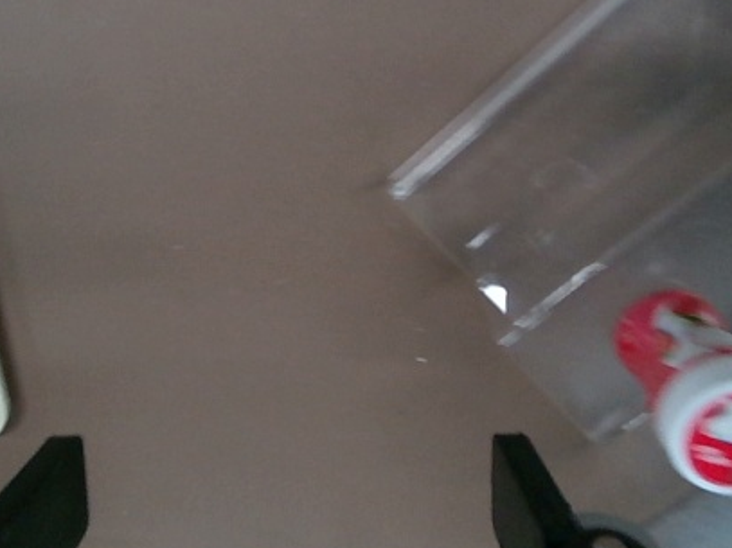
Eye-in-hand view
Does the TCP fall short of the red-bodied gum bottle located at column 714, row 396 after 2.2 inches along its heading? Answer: yes
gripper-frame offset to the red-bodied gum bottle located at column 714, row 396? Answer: right: 6.1 inches; down: 1.4 inches; forward: 4.1 inches
